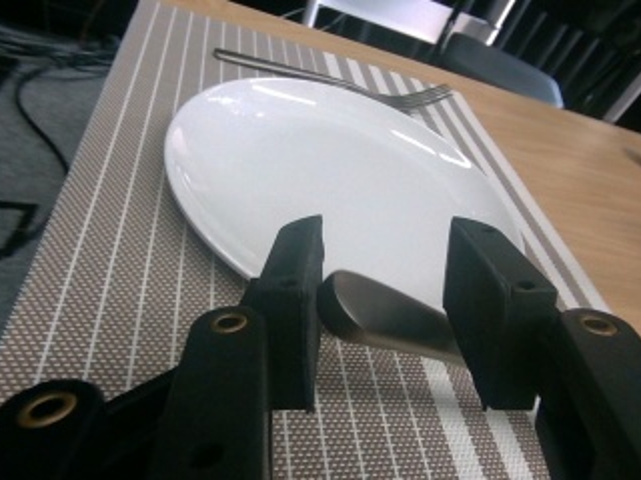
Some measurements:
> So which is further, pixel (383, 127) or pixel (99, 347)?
Pixel (383, 127)
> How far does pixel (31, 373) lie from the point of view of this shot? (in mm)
140 mm
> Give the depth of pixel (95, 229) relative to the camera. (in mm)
185 mm
